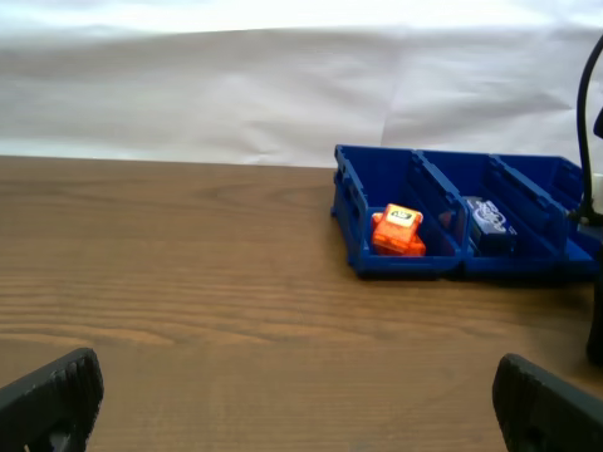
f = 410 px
Query: Which way is the blue three-compartment tray at (411,266) from the gripper, left or right? Answer in JSON.
Result: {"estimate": "right"}
Query: From the tips of the fingers, how far forward along the approach axis is the blue three-compartment tray at (411,266)? (Unit: mm) Answer in JSON.
Result: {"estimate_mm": 263}
